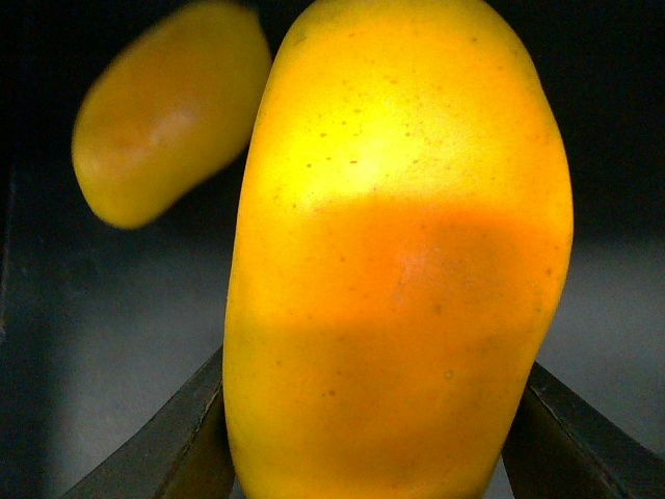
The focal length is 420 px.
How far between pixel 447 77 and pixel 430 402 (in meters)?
0.05

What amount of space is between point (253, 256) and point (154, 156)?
121 mm

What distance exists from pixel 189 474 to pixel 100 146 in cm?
14.1

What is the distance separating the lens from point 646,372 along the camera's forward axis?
0.603 feet

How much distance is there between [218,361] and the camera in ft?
0.26

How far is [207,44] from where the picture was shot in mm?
163

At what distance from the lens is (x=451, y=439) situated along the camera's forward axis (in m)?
0.07

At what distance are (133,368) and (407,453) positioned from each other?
171 mm

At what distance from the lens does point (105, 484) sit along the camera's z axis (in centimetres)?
5.8

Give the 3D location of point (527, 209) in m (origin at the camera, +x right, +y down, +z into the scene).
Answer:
(0.029, -0.007, 0.062)

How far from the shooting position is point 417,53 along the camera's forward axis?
6.2 centimetres

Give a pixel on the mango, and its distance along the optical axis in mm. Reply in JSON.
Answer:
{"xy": [395, 271], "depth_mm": 60}

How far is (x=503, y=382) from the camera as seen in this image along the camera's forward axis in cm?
6.7

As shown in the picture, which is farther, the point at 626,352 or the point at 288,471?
the point at 626,352

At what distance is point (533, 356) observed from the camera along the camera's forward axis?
7.1cm

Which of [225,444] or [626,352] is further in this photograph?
[626,352]

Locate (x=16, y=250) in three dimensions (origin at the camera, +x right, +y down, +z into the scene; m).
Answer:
(-0.165, -0.002, 0.214)
